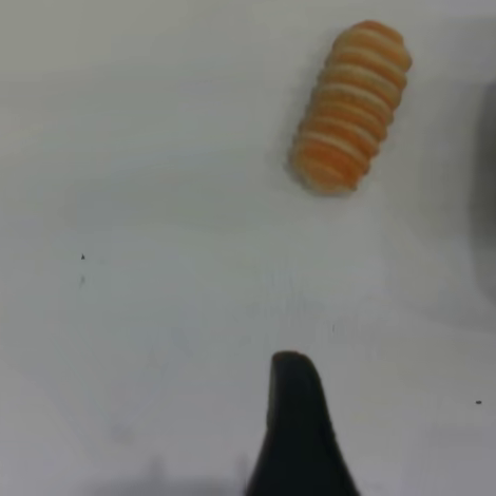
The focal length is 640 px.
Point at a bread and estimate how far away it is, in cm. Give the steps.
Pixel: (362, 79)
Edge pixels: (317, 191), (386, 25)
Size in the image = √((386 − 317)² + (191 − 25)²) = 180 px
Physical size ≈ 14.4 cm
Distance from the camera = focal length × physical size / size in the image = 640 × 14.4 / 180 = 51.2 cm
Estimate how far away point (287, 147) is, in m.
0.516
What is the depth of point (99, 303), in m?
0.480
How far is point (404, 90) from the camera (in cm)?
52.7
